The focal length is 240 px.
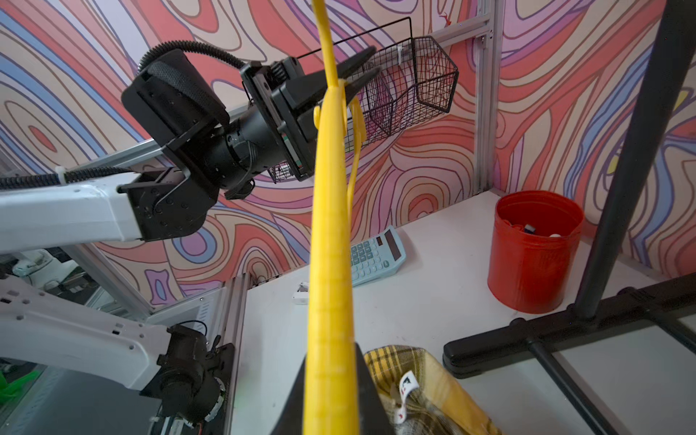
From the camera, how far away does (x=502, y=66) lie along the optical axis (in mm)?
562

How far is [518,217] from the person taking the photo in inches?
16.65

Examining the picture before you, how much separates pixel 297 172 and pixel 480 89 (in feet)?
1.963

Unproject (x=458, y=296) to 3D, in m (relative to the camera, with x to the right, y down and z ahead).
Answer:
(0.229, 0.138, 0.456)

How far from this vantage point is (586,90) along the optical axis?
431mm

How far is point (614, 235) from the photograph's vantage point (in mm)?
270

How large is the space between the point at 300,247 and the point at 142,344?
415mm

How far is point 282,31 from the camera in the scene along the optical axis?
47.4 cm

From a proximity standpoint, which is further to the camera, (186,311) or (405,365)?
(186,311)

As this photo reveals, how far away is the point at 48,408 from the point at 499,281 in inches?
36.95

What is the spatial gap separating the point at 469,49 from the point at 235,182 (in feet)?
2.005

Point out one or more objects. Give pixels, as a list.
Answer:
- hanger (329, 302)

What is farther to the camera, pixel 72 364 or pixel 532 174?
pixel 532 174

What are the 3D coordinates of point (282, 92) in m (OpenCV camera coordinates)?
(-0.044, -0.095, 0.200)

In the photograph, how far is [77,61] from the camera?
1.402 ft

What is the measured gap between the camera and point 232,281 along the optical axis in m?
0.681

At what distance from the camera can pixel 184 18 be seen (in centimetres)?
43.5

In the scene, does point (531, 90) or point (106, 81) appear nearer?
point (106, 81)
